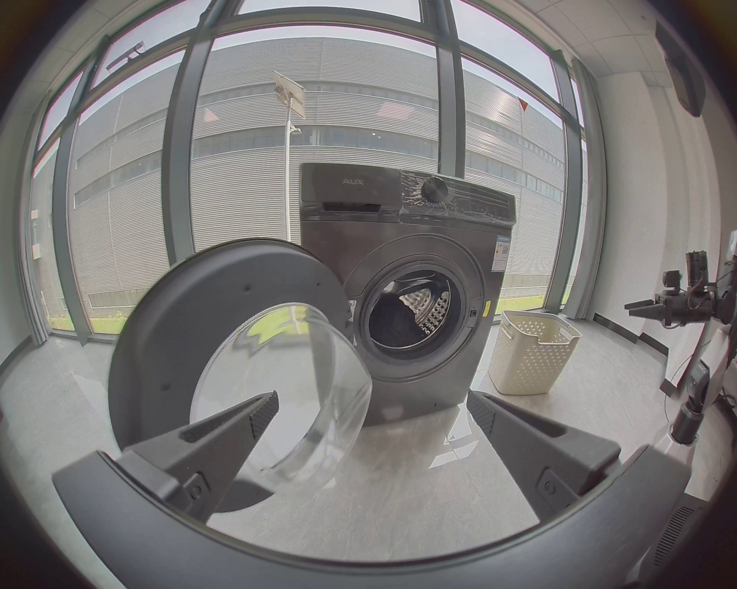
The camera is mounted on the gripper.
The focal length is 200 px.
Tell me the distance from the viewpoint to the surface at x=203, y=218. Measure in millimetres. ~834 millimetres.
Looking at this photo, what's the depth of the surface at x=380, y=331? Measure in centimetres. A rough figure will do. ~64 centimetres.
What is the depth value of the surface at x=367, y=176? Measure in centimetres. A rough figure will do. ~37 centimetres.
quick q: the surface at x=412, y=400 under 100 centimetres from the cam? Yep.
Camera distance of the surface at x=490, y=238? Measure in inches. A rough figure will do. ~19 inches.
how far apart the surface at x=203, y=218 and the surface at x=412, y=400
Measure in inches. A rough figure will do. ~51 inches.
